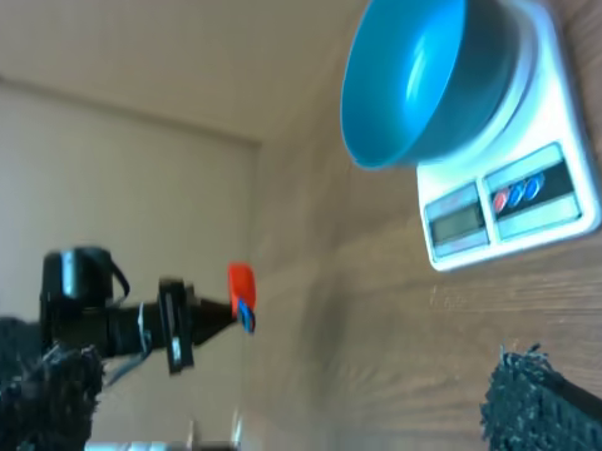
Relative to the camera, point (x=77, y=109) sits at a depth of 91 cm.
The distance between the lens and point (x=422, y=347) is 40 cm.
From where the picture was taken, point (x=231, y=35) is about 71 cm away.
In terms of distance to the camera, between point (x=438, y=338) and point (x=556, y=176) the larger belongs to point (x=438, y=338).
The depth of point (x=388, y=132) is 39 cm.
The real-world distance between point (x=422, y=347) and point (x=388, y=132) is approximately 21 cm.
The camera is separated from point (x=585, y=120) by 28 cm.
